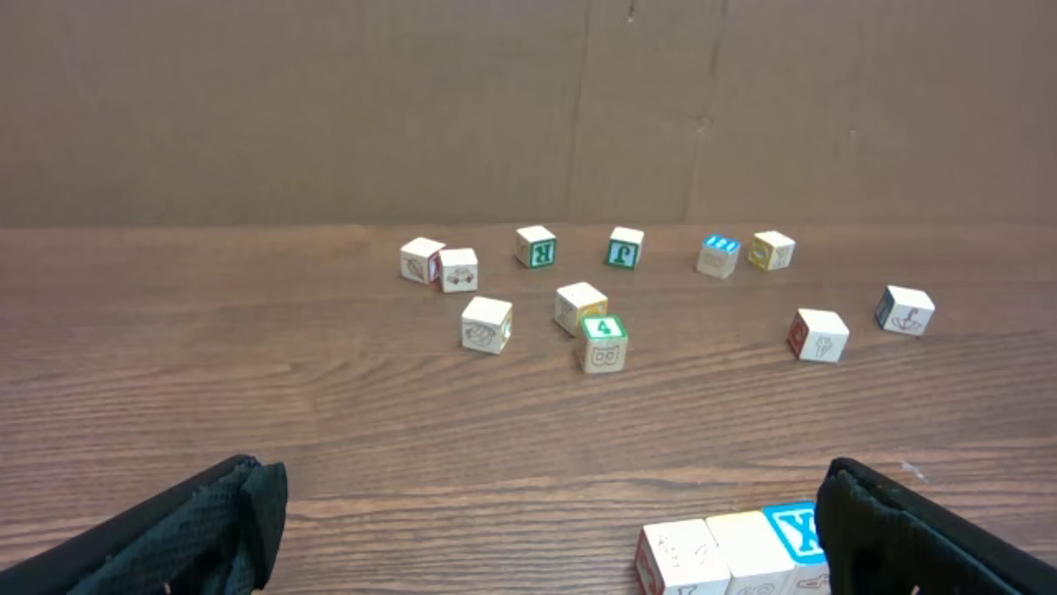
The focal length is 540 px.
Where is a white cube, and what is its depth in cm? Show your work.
Pixel: (820, 333)
Opposite edges: (815, 361), (820, 311)
Span in pixels = sqrt((820 - 815)^2 + (361 - 311)^2) = 50 px
Actual span ≈ 3.9 cm
Distance from the camera = focal length * actual span / span in pixels = 540 * 3.9 / 50 = 42.1 cm
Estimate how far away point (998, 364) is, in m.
0.433
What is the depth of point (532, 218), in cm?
63.8
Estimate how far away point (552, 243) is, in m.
0.526
